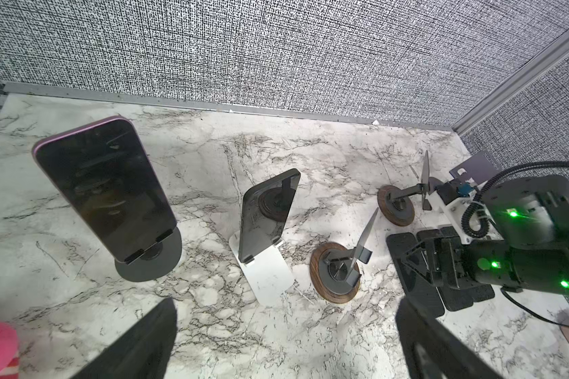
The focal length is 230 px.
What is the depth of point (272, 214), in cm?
27.4
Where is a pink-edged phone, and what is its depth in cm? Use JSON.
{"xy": [105, 187], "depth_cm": 21.1}
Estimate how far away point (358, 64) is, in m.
0.533
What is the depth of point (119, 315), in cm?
28.0
